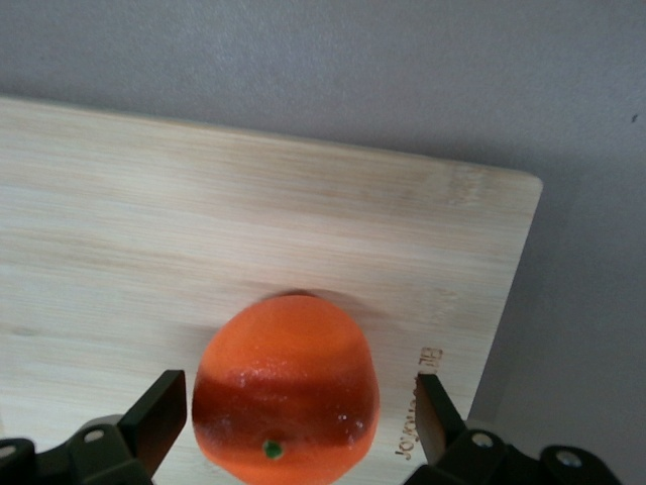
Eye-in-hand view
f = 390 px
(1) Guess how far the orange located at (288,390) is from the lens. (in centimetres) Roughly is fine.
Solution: It's 13cm away.
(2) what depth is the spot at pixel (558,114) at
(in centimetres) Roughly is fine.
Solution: About 16cm from the camera.
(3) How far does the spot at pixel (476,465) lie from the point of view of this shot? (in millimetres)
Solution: Estimated at 94mm.
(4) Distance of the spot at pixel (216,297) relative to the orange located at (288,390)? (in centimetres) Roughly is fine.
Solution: It's about 7cm.
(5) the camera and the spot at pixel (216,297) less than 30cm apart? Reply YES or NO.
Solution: YES.
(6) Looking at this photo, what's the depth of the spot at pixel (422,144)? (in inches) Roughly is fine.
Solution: Roughly 7in.
